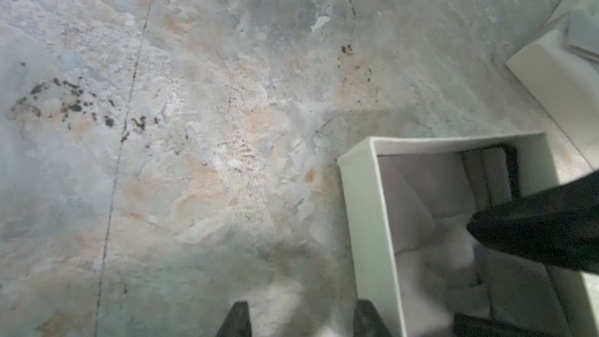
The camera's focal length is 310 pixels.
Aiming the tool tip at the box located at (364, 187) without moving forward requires 0.9 in right and 0.9 in up.
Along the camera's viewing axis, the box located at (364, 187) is 4.3 in out.
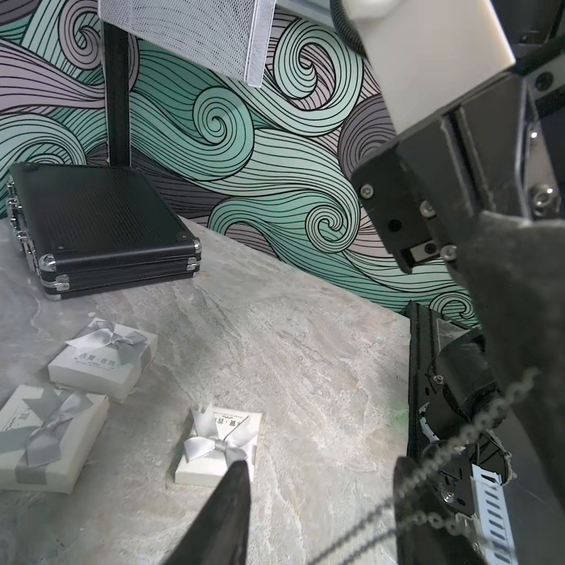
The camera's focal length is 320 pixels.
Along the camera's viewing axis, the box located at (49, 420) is 10.6 in out.
